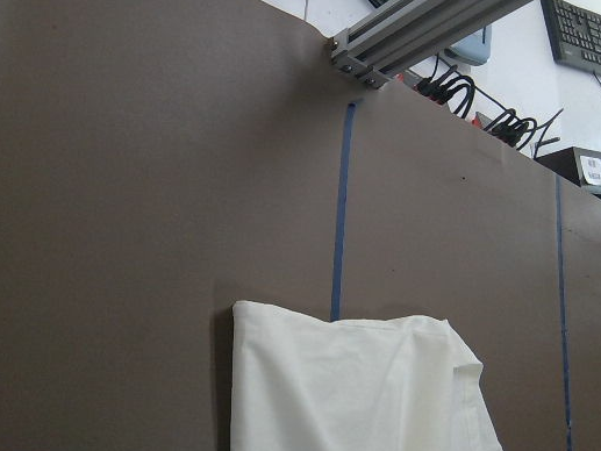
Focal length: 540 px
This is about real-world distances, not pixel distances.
The estimated distance from the point at 88,423 to the point at 280,357 is 15.4 cm.
The distance from the camera to the point at 542,320 is 69.7 cm.
Looking through the camera, the point at 57,173 is about 35.5 cm away.
Of the point at 186,101 and the point at 88,423, the one nearer the lens is the point at 88,423.
Measured point to point, the point at 57,173 and the point at 12,4 are 12.0 cm apart.
Straight-line distance, the point at 542,320 to the point at 186,101: 52.5 cm.
From the lens, the point at 280,357 is about 43.1 cm away.
Of the point at 12,4 and the point at 386,160, the one nearer the lens is the point at 12,4.
